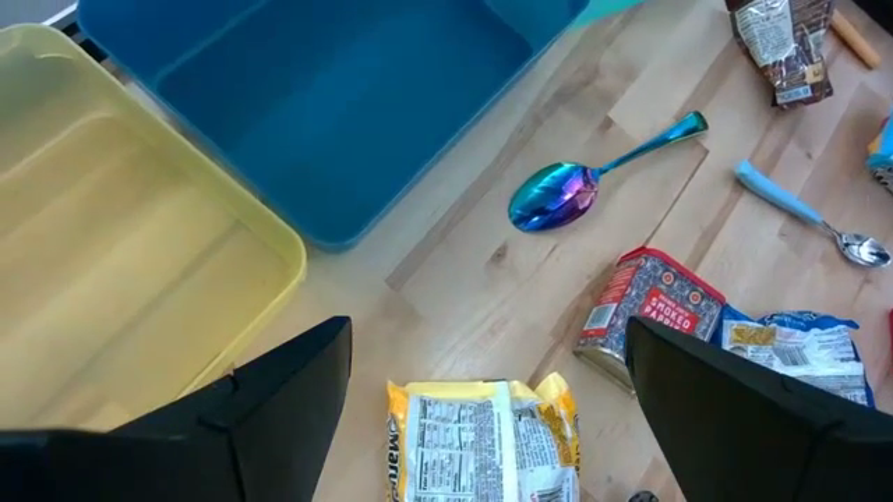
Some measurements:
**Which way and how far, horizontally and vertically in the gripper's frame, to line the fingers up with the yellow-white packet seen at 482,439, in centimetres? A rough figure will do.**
1 cm right, then 13 cm down.

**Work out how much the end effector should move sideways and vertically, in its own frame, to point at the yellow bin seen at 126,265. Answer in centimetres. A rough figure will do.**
20 cm left, then 4 cm down.

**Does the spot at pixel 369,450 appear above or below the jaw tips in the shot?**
Below.

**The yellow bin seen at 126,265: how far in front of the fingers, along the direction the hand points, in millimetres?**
147 mm.

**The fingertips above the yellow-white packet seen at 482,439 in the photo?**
Yes.

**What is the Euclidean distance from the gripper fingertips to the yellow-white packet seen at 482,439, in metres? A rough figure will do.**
0.16 m.

